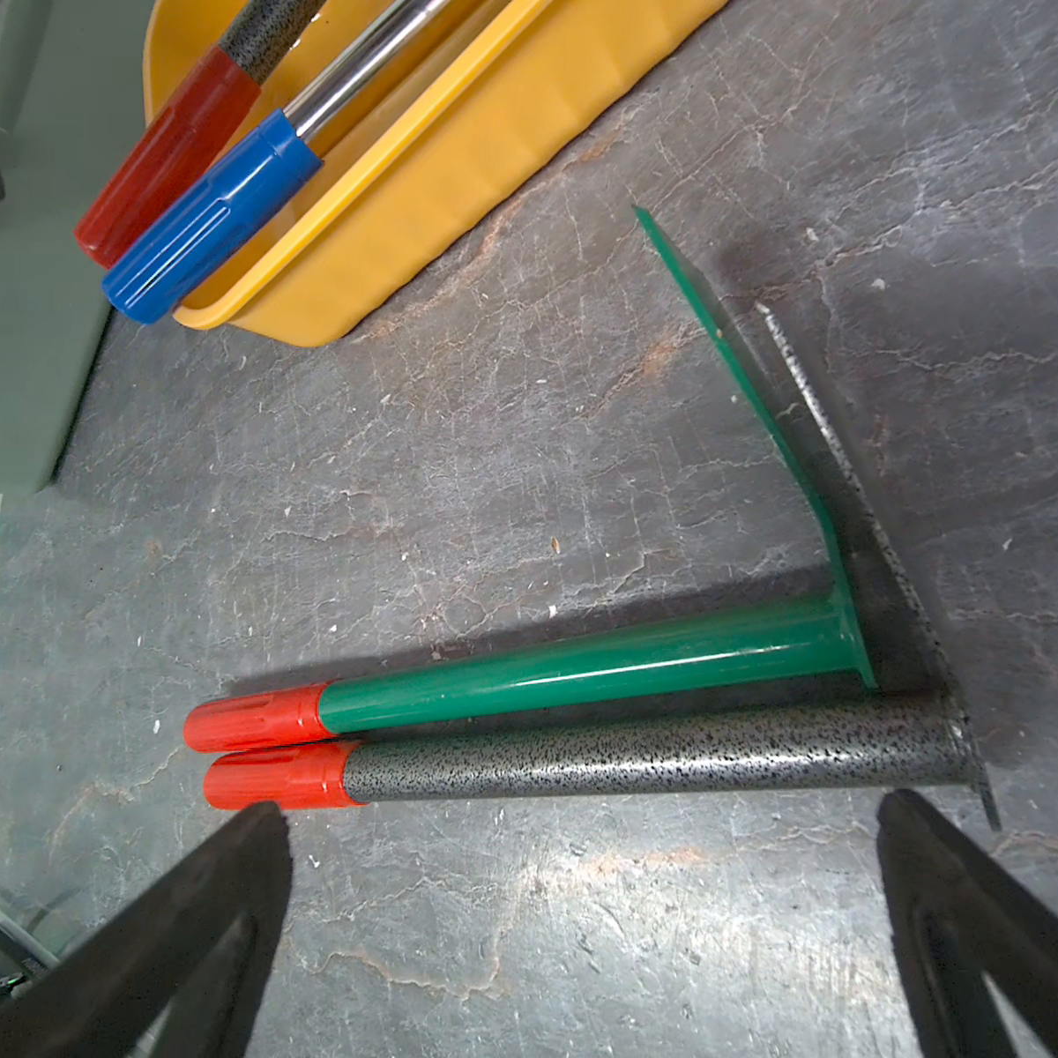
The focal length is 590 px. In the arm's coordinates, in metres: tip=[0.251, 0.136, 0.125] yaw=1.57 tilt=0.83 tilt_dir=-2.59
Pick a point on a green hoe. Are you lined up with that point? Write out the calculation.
Green hoe: at (568, 674)
Going straight down, the gripper lands at: (733, 765)
Offset right in the image: about -0.059 m
Offset up in the image: about 0.022 m
Image right, in the arm's axes = (cos(yaw), sin(yaw)) = (cos(1.57), sin(1.57)) = (0.001, 1.000)
Image up, in the arm's axes = (-sin(yaw), cos(yaw)) = (-1.000, 0.001)
Move = offset right * image right + offset up * image up = -0.059 * (0.001, 1.000) + 0.022 * (-1.000, 0.001) = (-0.022, -0.059) m
New position = tip + move = (0.251, 0.136) + (-0.022, -0.059) = (0.229, 0.077) m
Distance to move = sqrt((-0.022)^2 + (-0.059)^2) = 0.063 m
Lined up (within 0.02 m)? 0.063 >= 0.02, so no
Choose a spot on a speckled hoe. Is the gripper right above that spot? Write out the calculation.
Speckled hoe: at (642, 756)
Going straight down, the gripper lands at: (733, 765)
Offset right in the image: about -0.028 m
Offset up in the image: about -0.001 m
Image right, in the arm's axes = (cos(yaw), sin(yaw)) = (cos(1.57), sin(1.57)) = (0.001, 1.000)
Image up, in the arm's axes = (-sin(yaw), cos(yaw)) = (-1.000, 0.001)
Move = offset right * image right + offset up * image up = -0.028 * (0.001, 1.000) + (-0.001) * (-1.000, 0.001) = (0.001, -0.028) m
New position = tip + move = (0.251, 0.136) + (0.001, -0.028) = (0.252, 0.108) m
Distance to move = sqrt(0.001^2 + (-0.028)^2) = 0.028 m
Lined up (within 0.02 m)? 0.028 >= 0.02, so no
